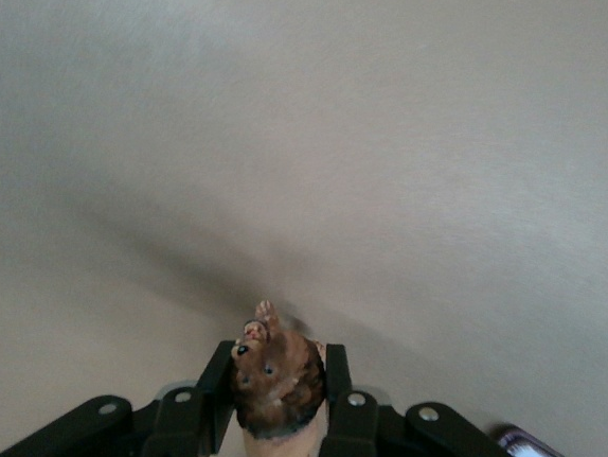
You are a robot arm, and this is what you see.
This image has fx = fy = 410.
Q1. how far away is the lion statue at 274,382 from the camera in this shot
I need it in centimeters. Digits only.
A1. 14

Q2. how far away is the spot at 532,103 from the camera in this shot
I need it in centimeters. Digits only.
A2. 18

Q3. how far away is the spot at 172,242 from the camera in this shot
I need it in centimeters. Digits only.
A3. 20

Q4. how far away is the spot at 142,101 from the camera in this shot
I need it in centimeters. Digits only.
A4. 19

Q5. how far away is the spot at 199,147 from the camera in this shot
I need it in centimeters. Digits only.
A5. 19

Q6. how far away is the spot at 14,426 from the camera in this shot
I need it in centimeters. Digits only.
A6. 22

